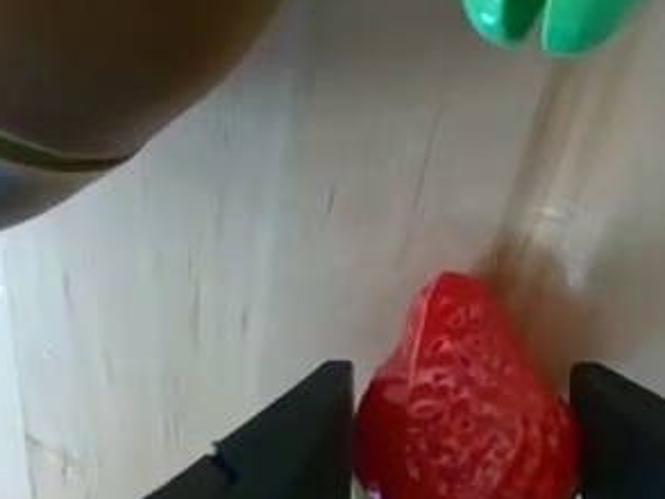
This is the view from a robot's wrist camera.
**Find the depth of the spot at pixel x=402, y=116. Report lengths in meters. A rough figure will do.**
about 0.11 m

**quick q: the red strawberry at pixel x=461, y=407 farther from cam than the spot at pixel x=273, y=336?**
no

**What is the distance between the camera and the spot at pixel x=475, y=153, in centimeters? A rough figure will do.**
about 10 cm

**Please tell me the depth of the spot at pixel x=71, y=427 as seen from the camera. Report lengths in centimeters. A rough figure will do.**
about 15 cm

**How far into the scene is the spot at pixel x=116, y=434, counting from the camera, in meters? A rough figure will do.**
about 0.14 m

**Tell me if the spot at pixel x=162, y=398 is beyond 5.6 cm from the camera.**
yes

